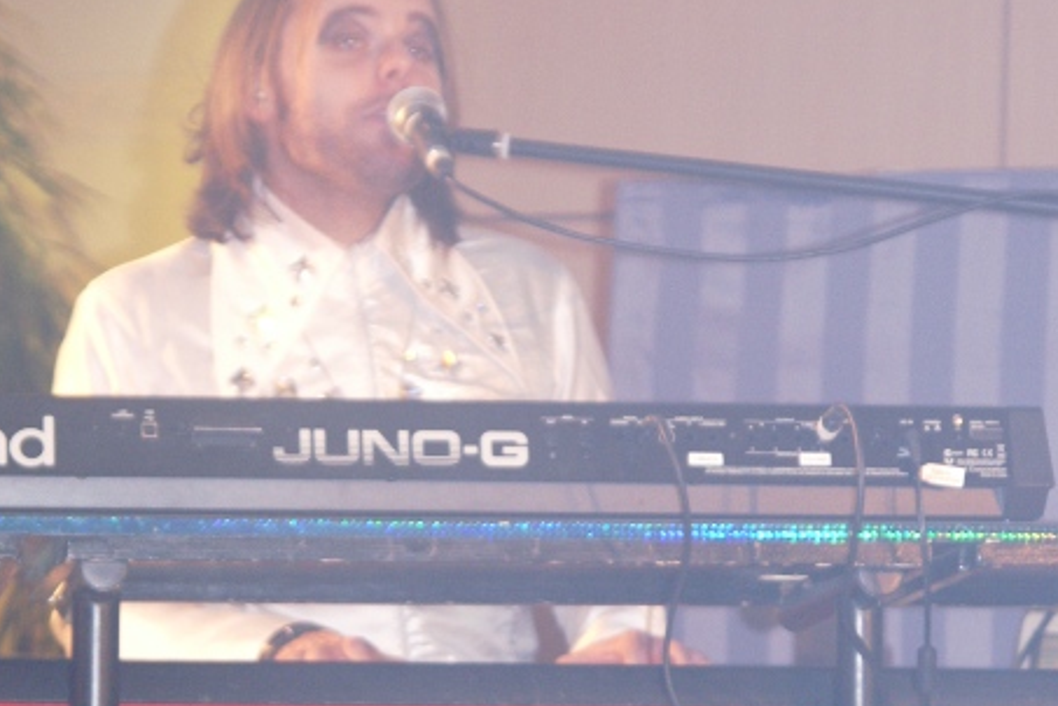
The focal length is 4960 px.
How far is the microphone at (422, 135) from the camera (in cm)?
409.0
